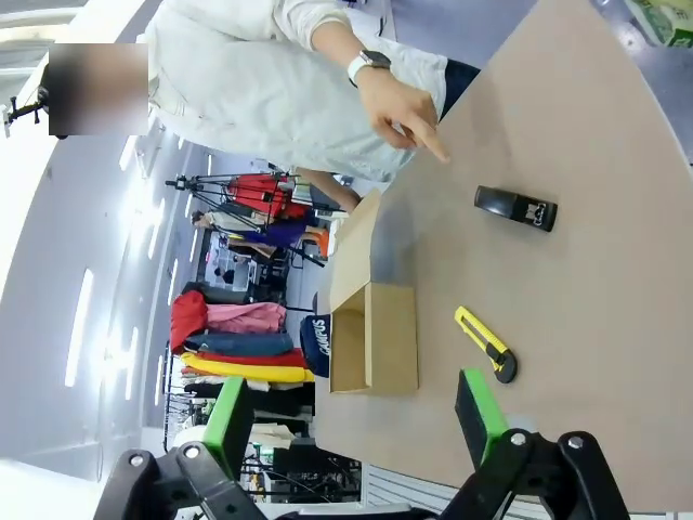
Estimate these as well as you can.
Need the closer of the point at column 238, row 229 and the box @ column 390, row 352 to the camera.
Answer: The box @ column 390, row 352.
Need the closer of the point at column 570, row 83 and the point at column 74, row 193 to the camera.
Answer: The point at column 570, row 83.
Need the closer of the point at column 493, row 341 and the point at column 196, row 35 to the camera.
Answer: The point at column 493, row 341.
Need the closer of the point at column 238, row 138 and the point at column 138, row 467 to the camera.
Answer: The point at column 138, row 467.
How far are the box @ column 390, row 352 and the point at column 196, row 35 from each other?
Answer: 73.7 cm.
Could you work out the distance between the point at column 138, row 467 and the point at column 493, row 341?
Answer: 43.8 cm.
